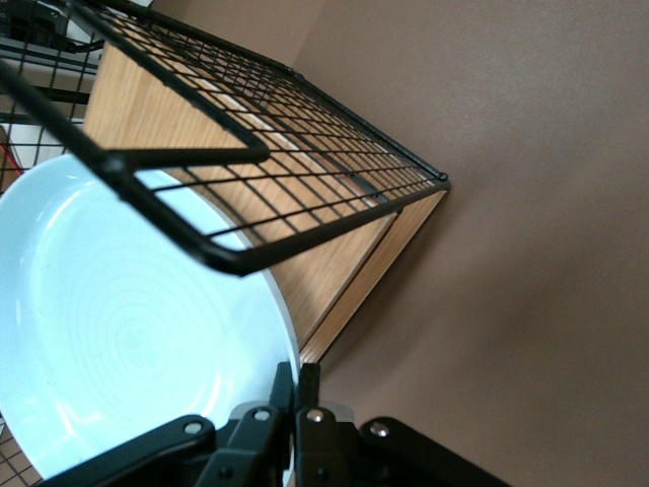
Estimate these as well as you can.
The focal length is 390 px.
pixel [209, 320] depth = 17.5 cm.
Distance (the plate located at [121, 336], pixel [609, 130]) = 30.3 cm.
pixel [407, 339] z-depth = 32.3 cm.
